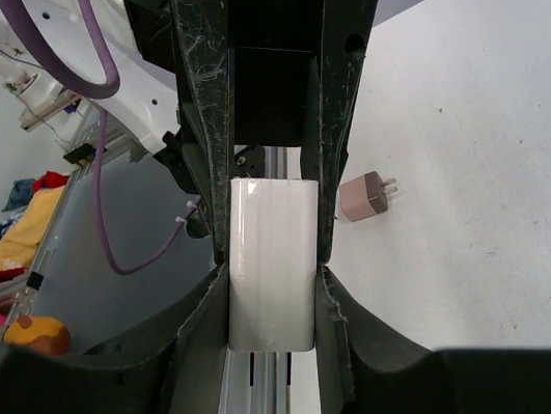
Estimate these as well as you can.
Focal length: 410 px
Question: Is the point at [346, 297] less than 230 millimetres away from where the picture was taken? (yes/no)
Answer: Yes.

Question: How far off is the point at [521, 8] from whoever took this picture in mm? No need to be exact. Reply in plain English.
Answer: I'd estimate 496 millimetres.

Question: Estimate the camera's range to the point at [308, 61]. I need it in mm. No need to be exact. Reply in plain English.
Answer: Roughly 178 millimetres from the viewpoint.

